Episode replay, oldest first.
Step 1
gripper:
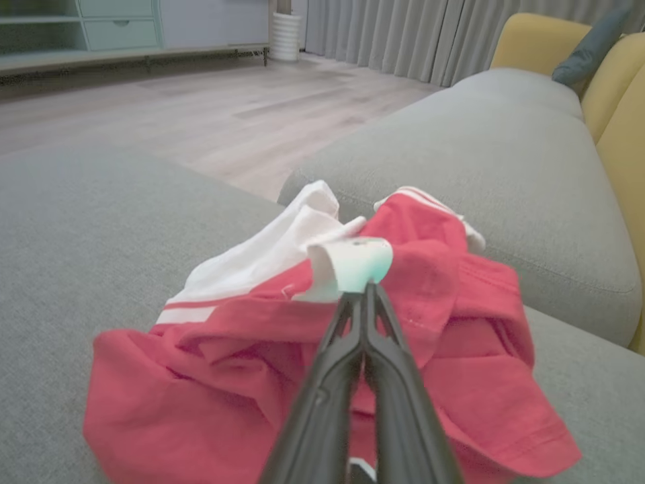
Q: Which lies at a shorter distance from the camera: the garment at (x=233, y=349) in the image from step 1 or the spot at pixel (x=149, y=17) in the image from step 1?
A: The garment at (x=233, y=349) in the image from step 1.
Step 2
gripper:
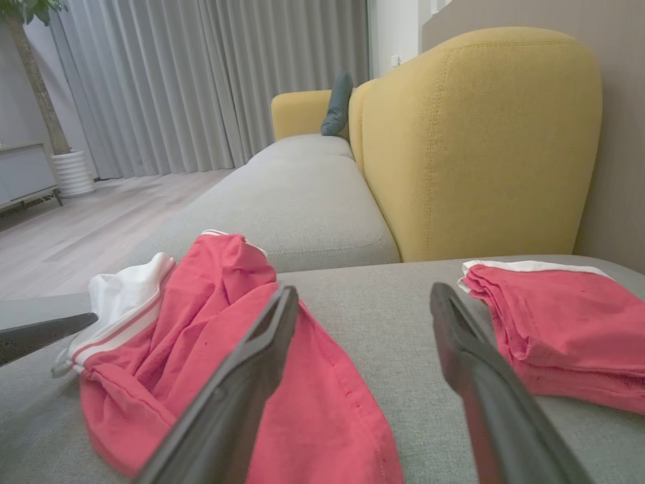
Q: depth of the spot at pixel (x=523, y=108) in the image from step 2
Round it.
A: 47 centimetres.
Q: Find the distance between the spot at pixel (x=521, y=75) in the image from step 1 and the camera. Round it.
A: 186 centimetres.
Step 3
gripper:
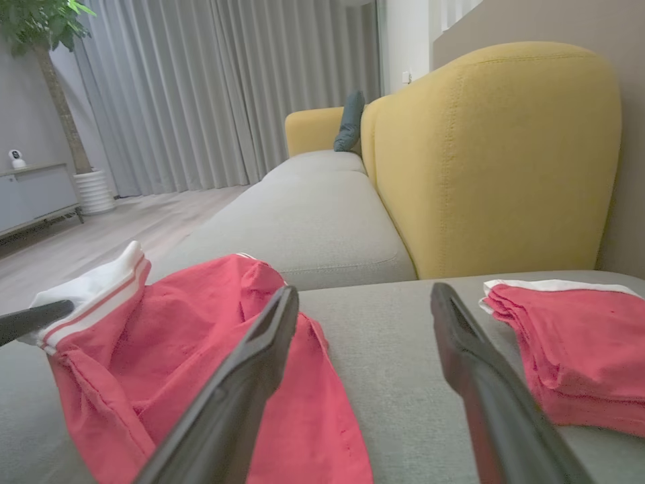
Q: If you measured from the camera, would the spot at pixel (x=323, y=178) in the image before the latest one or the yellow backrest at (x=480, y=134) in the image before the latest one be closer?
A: The yellow backrest at (x=480, y=134) in the image before the latest one.
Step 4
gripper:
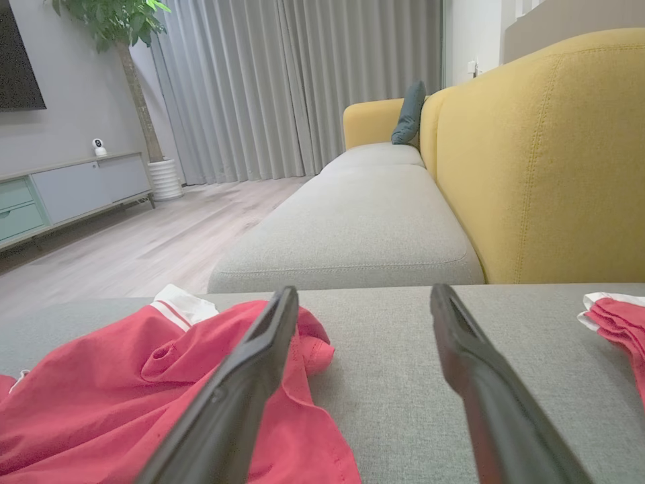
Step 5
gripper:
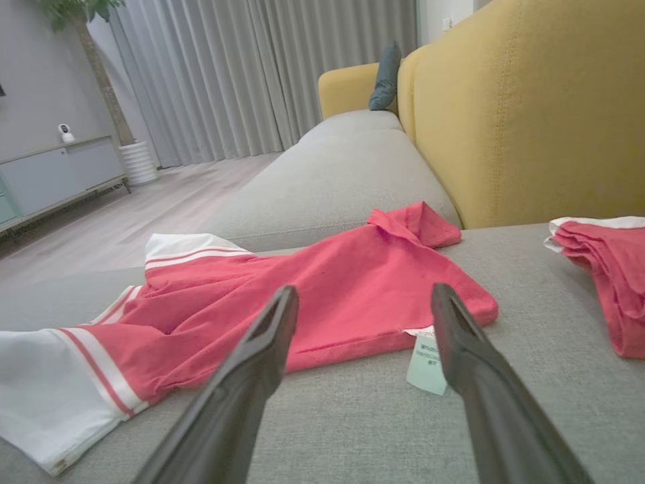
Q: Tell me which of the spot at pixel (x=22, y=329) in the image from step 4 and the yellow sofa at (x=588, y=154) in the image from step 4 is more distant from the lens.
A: The spot at pixel (x=22, y=329) in the image from step 4.
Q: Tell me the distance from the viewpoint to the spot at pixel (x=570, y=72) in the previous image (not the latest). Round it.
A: 42 centimetres.
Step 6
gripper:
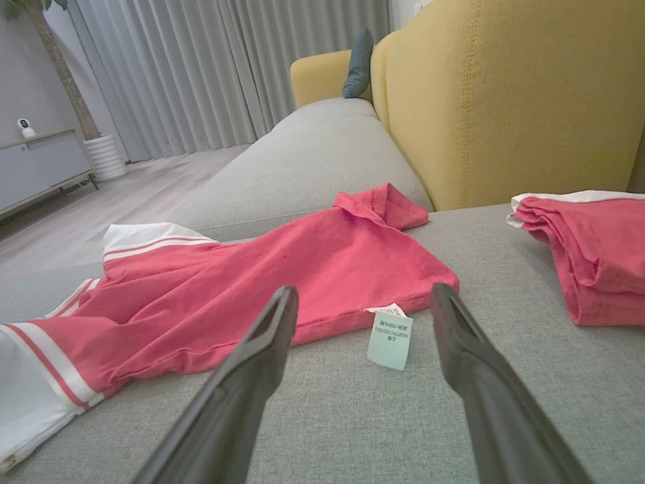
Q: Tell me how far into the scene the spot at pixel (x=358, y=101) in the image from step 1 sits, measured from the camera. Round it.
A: 237 centimetres.
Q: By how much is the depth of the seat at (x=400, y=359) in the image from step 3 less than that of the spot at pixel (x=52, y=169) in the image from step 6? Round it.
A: 236 centimetres.
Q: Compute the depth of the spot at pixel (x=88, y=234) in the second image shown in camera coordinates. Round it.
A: 208 centimetres.
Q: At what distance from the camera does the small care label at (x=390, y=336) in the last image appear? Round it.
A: 20 centimetres.
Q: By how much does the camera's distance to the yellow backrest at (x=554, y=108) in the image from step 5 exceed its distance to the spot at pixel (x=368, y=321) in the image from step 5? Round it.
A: 19 centimetres.
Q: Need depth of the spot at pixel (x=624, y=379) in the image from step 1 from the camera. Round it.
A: 21 centimetres.
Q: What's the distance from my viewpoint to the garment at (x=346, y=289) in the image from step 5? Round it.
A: 30 centimetres.
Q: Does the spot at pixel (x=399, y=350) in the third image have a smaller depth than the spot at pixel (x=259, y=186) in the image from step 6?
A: Yes.
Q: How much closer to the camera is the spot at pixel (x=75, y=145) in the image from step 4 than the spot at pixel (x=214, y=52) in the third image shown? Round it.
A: 67 centimetres.
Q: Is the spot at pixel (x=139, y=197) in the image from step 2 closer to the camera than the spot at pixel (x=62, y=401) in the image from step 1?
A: No.
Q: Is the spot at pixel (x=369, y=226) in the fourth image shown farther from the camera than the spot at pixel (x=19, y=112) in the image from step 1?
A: No.
